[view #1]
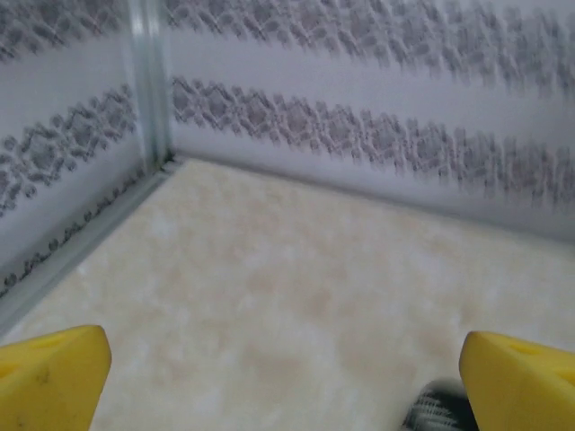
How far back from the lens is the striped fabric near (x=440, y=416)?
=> The striped fabric near (x=440, y=416) sits 25.0 centimetres from the camera.
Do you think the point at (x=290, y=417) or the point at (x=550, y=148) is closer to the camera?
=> Of the two, the point at (x=290, y=417) and the point at (x=550, y=148), the one nearest the camera is the point at (x=290, y=417).
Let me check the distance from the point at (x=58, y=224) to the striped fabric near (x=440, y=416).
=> Straight-line distance, the point at (x=58, y=224) to the striped fabric near (x=440, y=416): 43.8 centimetres.
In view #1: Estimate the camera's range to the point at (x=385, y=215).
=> From where the picture was taken, the point at (x=385, y=215) is about 46.4 centimetres away.
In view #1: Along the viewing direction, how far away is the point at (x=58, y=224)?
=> In camera coordinates, the point at (x=58, y=224) has a depth of 41.9 centimetres.
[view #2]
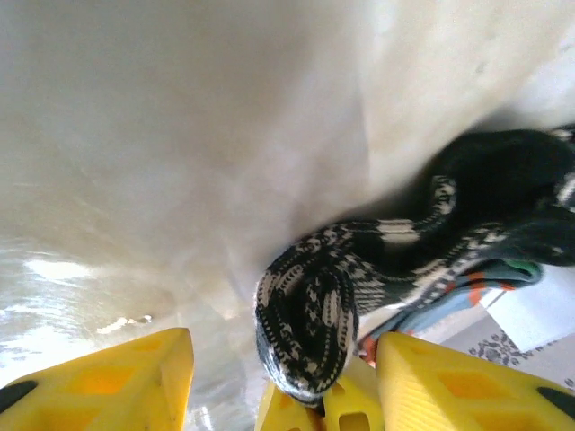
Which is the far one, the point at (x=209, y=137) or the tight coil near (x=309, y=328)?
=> Looking at the point at (x=209, y=137) and the tight coil near (x=309, y=328), the one further back is the tight coil near (x=309, y=328).
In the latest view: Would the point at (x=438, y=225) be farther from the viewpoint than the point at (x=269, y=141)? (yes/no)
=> yes
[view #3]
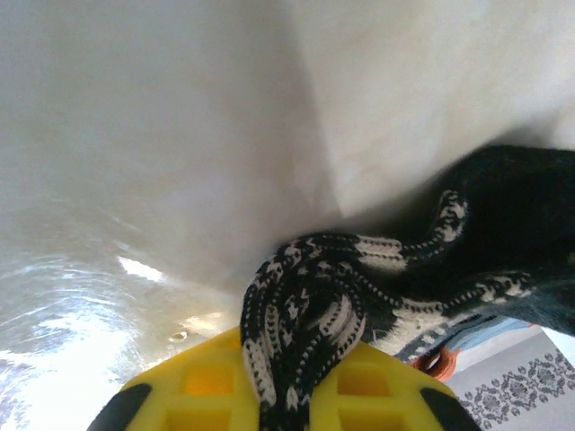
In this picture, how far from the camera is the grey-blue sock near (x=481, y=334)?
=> The grey-blue sock near (x=481, y=334) is at a depth of 25.6 centimetres.
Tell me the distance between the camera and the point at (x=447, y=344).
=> In this image, the depth of the point at (x=447, y=344) is roughly 24.0 centimetres.
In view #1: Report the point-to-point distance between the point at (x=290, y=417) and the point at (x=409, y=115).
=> Measured point to point, the point at (x=290, y=417) and the point at (x=409, y=115) are 36.9 centimetres apart.
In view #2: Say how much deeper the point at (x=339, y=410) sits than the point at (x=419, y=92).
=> Taking the point at (x=419, y=92) as the reference, the point at (x=339, y=410) is farther away by 4.9 centimetres.
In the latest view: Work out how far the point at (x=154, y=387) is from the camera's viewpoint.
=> Seen from the camera, the point at (x=154, y=387) lies at a depth of 6.3 centimetres.
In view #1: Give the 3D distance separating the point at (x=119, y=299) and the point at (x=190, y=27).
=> The 3D distance between the point at (x=119, y=299) and the point at (x=190, y=27) comes to 35.4 centimetres.
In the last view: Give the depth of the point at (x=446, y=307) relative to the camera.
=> The point at (x=446, y=307) has a depth from the camera of 7.5 centimetres.
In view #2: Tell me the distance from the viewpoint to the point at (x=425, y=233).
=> The scene depth at the point at (x=425, y=233) is 10.4 centimetres.
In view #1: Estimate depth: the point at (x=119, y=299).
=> In camera coordinates, the point at (x=119, y=299) has a depth of 32.9 centimetres.
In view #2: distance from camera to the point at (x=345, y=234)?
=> Seen from the camera, the point at (x=345, y=234) lies at a depth of 10.3 centimetres.
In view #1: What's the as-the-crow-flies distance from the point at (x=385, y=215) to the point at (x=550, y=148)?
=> Measured point to point, the point at (x=385, y=215) and the point at (x=550, y=148) are 20.8 centimetres apart.
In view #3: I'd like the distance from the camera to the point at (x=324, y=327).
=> The scene depth at the point at (x=324, y=327) is 7.0 centimetres.
